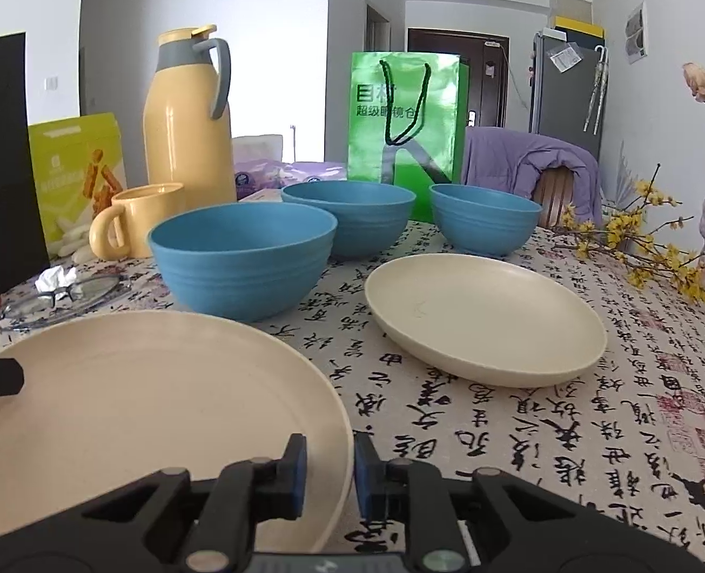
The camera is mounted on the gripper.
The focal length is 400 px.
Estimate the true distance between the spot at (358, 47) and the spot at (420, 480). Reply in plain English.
It comes to 3.655 metres.
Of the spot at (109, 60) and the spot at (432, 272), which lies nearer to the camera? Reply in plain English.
The spot at (432, 272) is the nearer one.
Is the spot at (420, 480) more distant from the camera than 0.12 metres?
No
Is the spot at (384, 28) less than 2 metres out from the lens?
No
